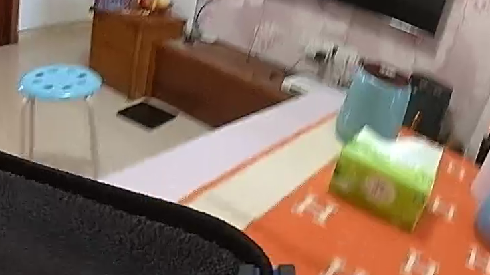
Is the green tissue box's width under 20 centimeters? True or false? true
